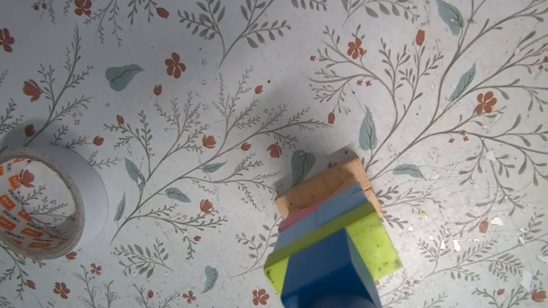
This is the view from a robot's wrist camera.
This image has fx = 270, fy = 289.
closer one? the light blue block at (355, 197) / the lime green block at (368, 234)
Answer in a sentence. Pretty sure it's the lime green block.
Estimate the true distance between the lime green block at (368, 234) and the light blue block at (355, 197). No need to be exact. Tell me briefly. About 26 mm.
